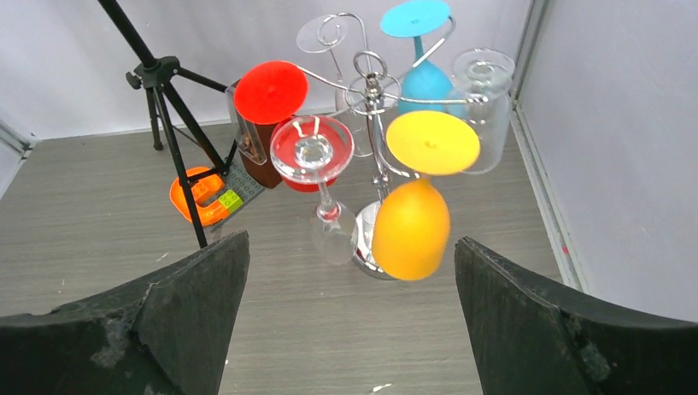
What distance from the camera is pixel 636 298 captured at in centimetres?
46.2

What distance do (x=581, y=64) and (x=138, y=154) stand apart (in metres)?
0.885

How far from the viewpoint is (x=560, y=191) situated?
637 millimetres

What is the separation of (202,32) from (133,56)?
6.38 inches

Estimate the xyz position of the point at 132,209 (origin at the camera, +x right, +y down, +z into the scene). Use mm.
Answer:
(-439, 25, 754)

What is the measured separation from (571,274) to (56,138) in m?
1.147

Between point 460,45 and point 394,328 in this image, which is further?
point 460,45

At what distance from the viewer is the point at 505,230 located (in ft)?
2.013

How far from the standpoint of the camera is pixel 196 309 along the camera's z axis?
4.05 inches

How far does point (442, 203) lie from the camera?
36.3cm

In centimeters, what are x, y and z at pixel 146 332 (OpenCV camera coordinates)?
(-4.3, 2.8, 7.8)

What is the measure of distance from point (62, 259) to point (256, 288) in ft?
1.324

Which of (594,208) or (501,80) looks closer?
(501,80)

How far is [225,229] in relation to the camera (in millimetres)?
695

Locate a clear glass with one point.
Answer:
[331, 234]

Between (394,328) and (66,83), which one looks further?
(66,83)

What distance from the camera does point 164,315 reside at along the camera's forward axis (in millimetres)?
85

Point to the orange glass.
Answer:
(410, 228)

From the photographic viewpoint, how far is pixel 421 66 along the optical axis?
1.420 feet
